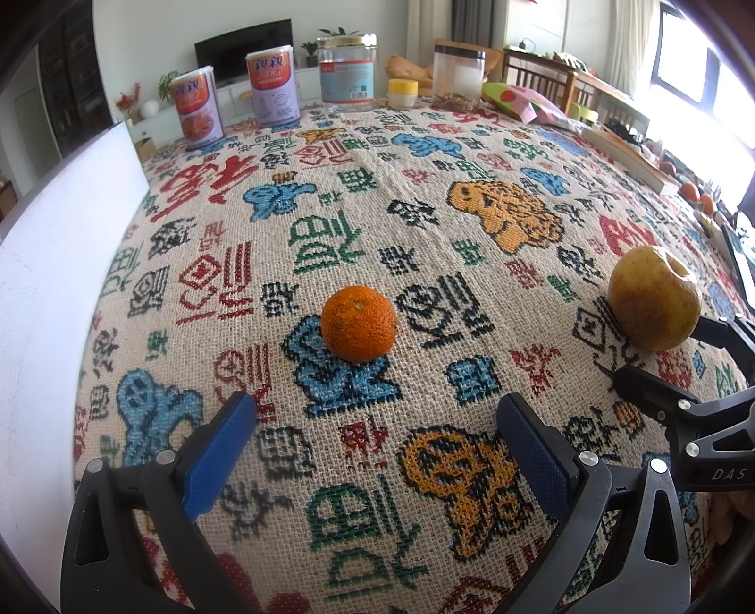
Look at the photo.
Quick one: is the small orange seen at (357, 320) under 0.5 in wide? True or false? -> False
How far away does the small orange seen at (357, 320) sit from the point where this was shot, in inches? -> 4.3 in
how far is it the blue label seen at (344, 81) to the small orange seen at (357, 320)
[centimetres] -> 38.7 cm
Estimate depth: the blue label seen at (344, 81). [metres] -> 0.314 m
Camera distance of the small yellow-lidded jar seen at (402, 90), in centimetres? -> 34.5 cm
